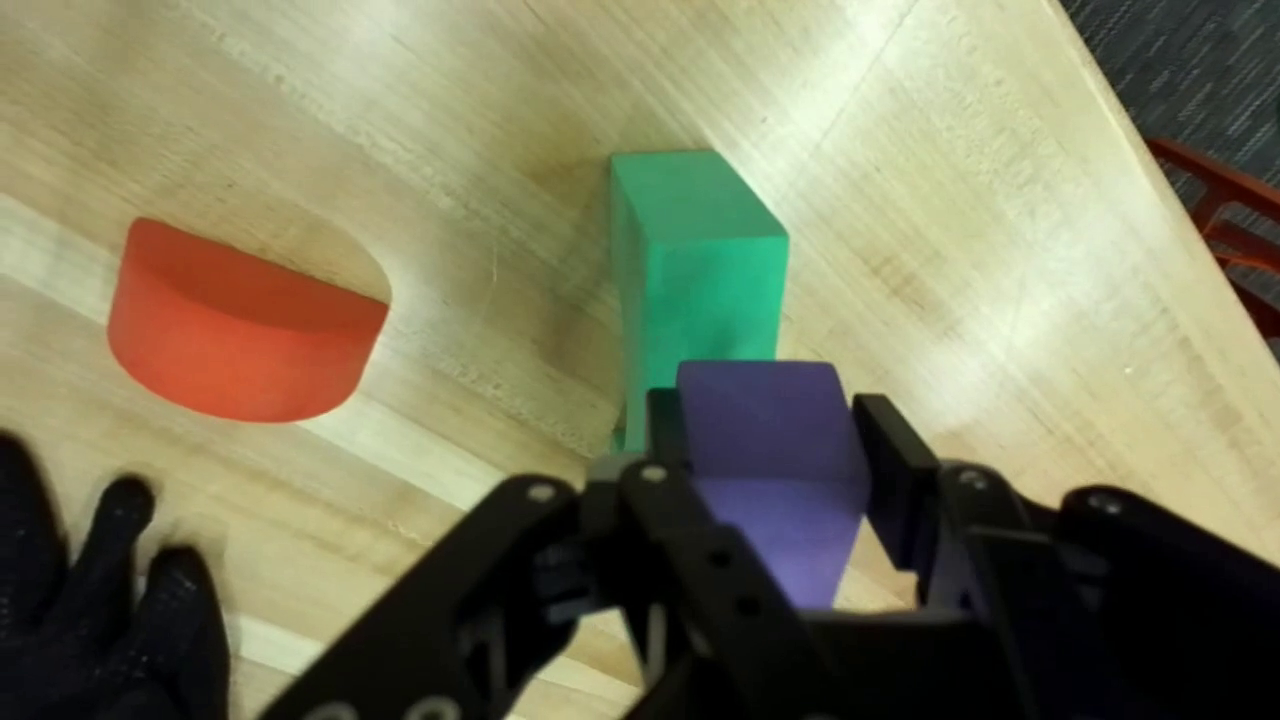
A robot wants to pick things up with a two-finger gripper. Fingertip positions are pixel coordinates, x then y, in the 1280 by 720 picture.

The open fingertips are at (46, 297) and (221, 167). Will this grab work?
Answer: No

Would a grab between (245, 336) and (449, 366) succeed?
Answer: No

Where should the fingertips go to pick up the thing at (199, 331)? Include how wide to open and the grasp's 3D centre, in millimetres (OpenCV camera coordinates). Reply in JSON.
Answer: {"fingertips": [[318, 421], [387, 273]], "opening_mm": 68, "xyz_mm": [-102, -3, 258]}

